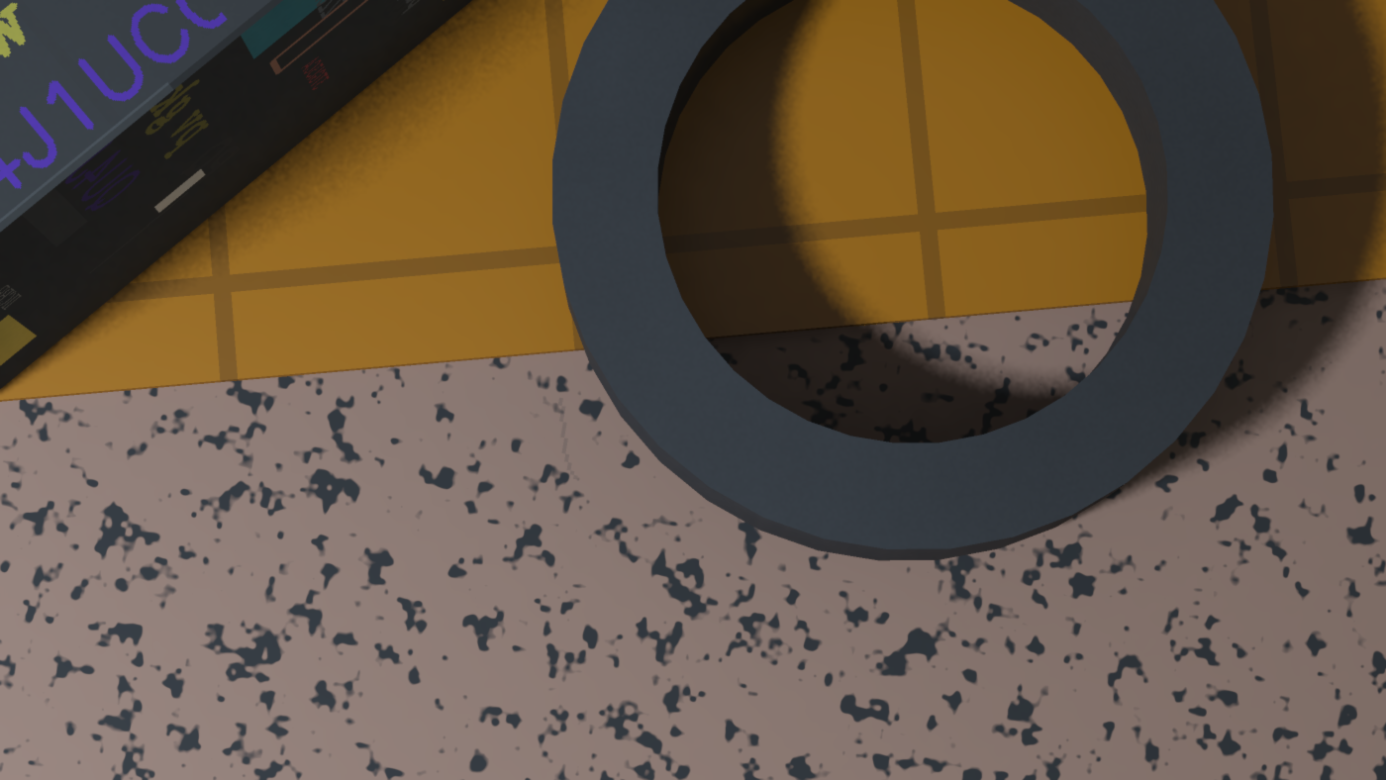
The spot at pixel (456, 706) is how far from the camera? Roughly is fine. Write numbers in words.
Five hundred fifty-eight millimetres.
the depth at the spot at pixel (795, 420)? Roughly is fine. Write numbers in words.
Five hundred thirty-seven millimetres.
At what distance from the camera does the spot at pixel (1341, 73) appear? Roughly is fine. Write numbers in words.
Five hundred sixty-eight millimetres.
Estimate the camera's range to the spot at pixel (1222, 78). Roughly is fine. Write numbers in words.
Five hundred forty-three millimetres.
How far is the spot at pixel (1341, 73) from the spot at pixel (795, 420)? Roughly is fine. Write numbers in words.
One hundred six millimetres.
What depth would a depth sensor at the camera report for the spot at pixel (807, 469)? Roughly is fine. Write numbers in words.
Five hundred thirty-six millimetres.
